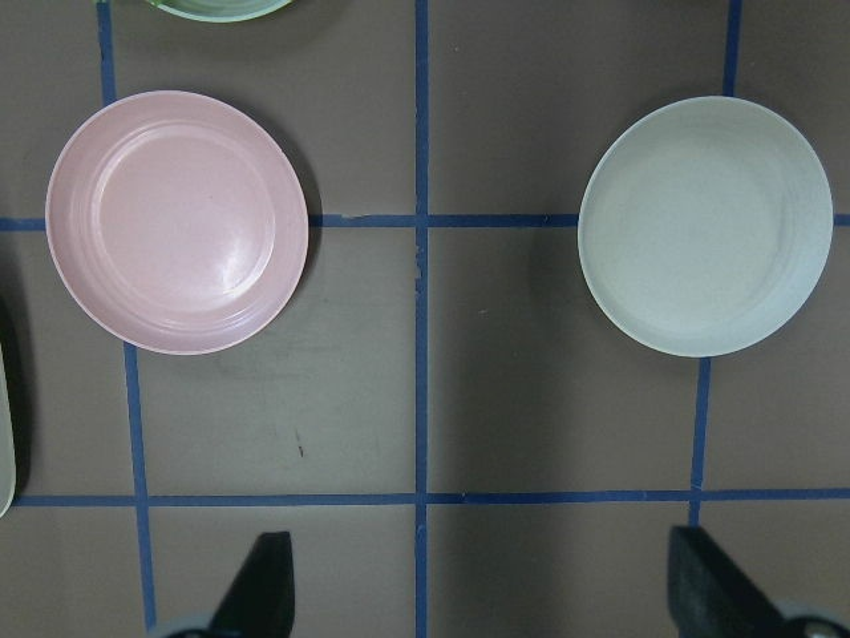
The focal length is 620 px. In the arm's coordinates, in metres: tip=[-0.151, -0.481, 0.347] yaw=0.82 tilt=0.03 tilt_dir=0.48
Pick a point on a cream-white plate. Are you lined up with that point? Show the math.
Cream-white plate: at (704, 226)
Spot straight below the gripper: (435, 338)
Error right in the picture ≈ 0.220 m
Error up in the picture ≈ 0.087 m
Picture right, in the arm's axes = (cos(yaw), sin(yaw)) = (cos(0.82), sin(0.82)) = (0.682, 0.731)
Picture up, in the arm's axes = (-sin(yaw), cos(yaw)) = (-0.731, 0.682)
Move = error right × picture right + error up × picture up = 0.220 × (0.682, 0.731) + 0.087 × (-0.731, 0.682) = (0.086, 0.220) m
Target = tip + move = (-0.151, -0.481) + (0.086, 0.220) = (-0.065, -0.261) m
Length of the move = √(0.086² + 0.220²) = 0.236 m
Lined up (within 0.02 m)? 0.236 ≥ 0.02, so no
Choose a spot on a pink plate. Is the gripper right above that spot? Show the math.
Pink plate: at (177, 221)
Spot straight below the gripper: (435, 338)
Error right in the picture ≈ -0.205 m
Error up in the picture ≈ 0.100 m
Picture right, in the arm's axes = (cos(yaw), sin(yaw)) = (cos(0.82), sin(0.82)) = (0.682, 0.731)
Picture up, in the arm's axes = (-sin(yaw), cos(yaw)) = (-0.731, 0.682)
Move = error right × picture right + error up × picture up = -0.205 × (0.682, 0.731) + 0.100 × (-0.731, 0.682) = (-0.213, -0.082) m
Target = tip + move = (-0.151, -0.481) + (-0.213, -0.082) = (-0.364, -0.563) m
Length of the move = √((-0.213)² + (-0.082)²) = 0.228 m
Lined up (within 0.02 m)? 0.228 ≥ 0.02, so no
